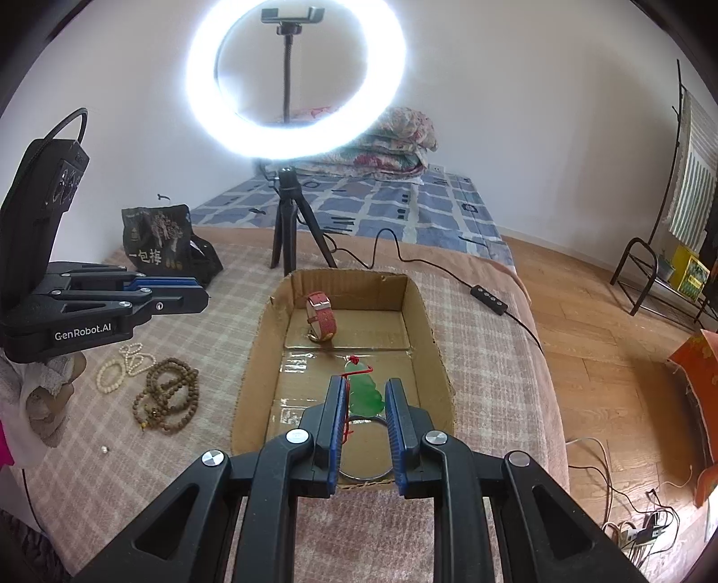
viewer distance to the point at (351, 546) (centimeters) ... 16.7
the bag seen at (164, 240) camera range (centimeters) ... 38.5
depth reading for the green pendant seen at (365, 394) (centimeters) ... 12.2
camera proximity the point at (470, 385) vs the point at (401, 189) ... point at (470, 385)
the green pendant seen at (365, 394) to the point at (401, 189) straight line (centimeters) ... 97.8
